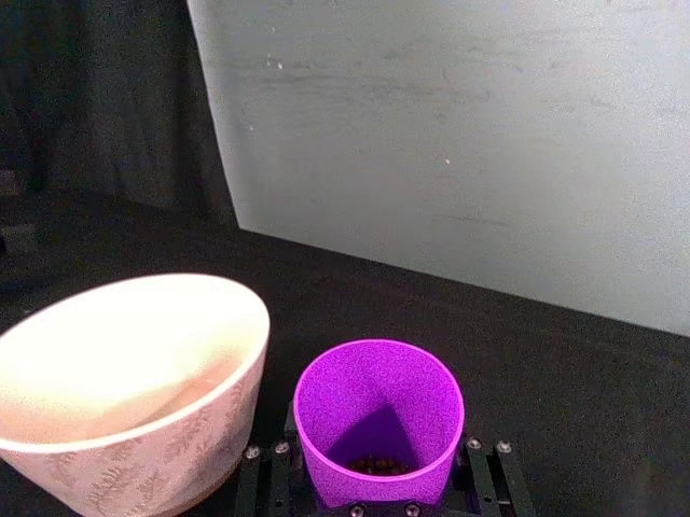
[request] Give me the depth of point (229,73).
[reply] Roughly 821 mm
[request] Point to any cup, then give the depth in mm.
[reply] (378,392), 162 mm
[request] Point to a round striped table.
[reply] I'd need a view that shows the round striped table, and this one doesn't.
